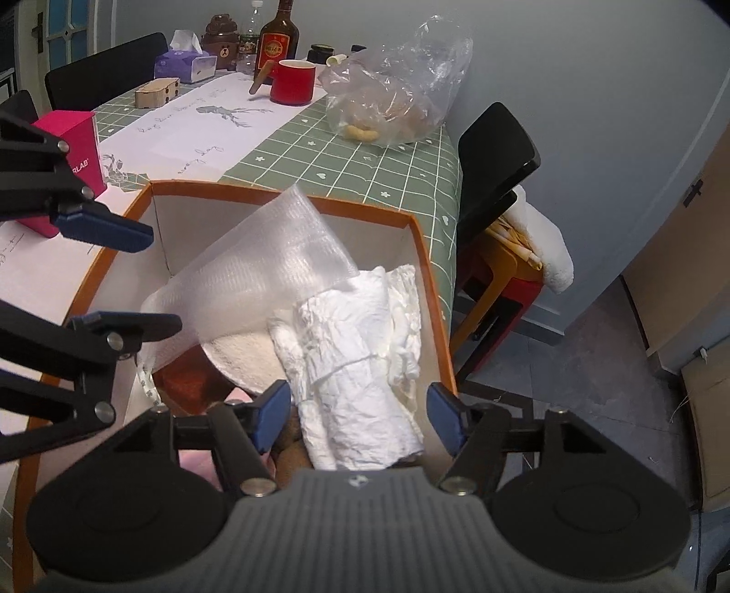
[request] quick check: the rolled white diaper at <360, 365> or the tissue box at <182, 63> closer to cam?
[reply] rolled white diaper
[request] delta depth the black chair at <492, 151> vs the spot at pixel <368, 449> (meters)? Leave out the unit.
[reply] 0.407
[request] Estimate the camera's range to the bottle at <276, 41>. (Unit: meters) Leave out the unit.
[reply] 0.607
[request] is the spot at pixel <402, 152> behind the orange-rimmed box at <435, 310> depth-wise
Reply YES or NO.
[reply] YES
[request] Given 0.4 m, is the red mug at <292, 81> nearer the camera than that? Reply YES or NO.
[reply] NO
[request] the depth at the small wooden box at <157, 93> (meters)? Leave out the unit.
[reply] 0.506
